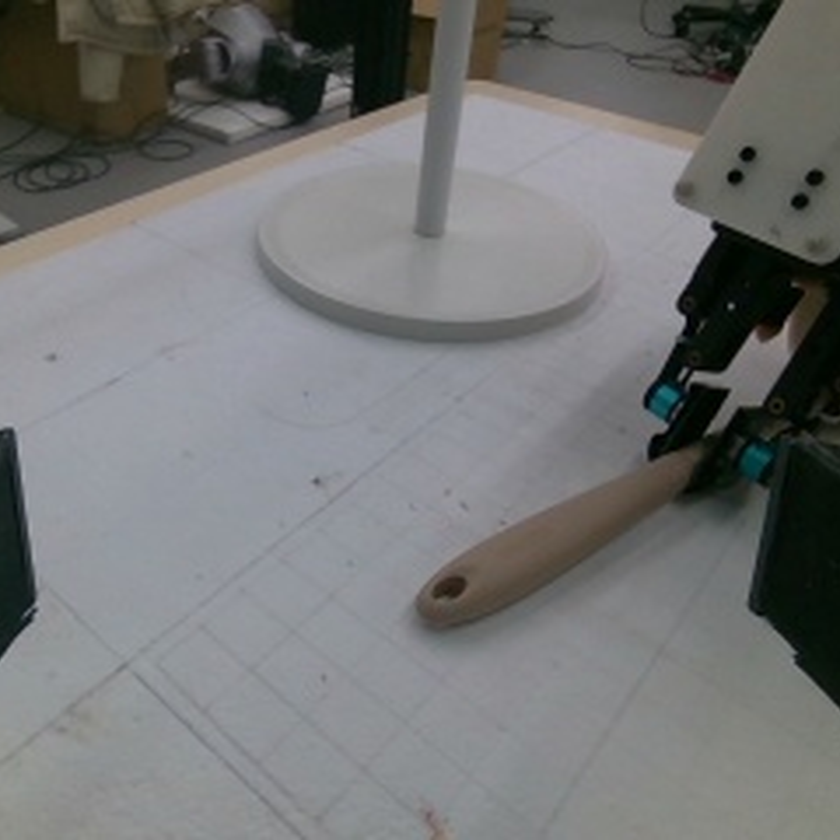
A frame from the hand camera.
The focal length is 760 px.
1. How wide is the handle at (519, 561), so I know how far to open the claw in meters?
about 0.022 meters
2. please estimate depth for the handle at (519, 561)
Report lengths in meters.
about 0.260 meters
